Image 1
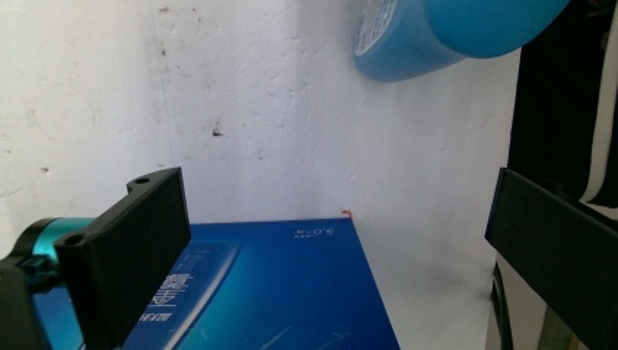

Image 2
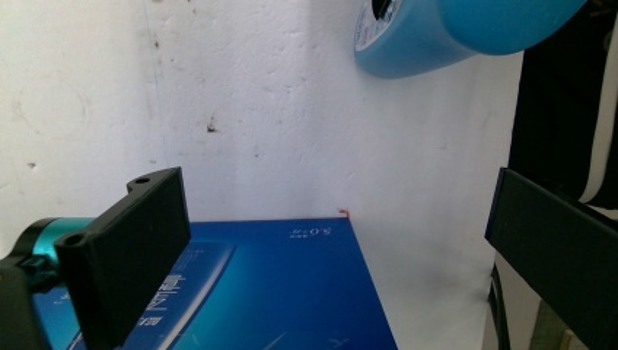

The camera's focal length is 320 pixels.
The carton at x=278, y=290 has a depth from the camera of 7 in.
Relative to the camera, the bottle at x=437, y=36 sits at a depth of 4 in.
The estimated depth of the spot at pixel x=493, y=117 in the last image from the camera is 10 in.
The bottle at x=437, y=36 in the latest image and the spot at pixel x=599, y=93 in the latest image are 13 in apart.
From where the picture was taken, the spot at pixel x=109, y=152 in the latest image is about 10 in away.
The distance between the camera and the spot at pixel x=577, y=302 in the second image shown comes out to 3 in.
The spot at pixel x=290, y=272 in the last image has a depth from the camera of 8 in.
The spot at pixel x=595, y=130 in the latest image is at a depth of 13 in.
